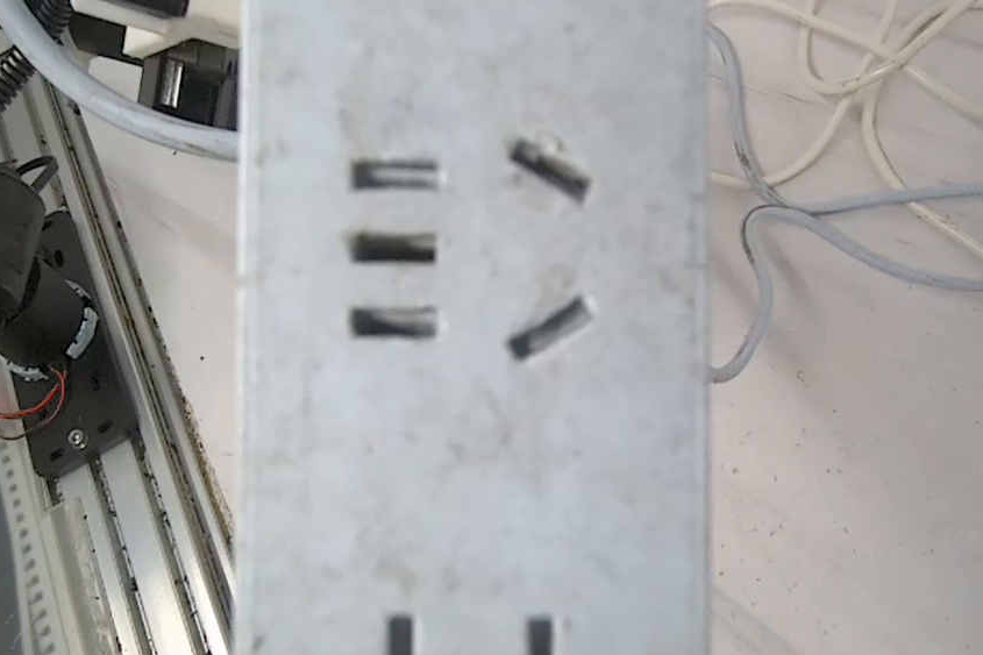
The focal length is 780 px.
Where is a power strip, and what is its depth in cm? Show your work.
Pixel: (470, 386)
Edges: (241, 335), (706, 335)
Span in pixels = 706 - 241 = 465 px
Real span ≈ 4.3 cm
Distance = focal length × real span / span in pixels = 780 × 4.3 / 465 = 7.2 cm
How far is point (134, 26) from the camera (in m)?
0.26
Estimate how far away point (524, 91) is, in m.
0.07
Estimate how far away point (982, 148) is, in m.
0.52
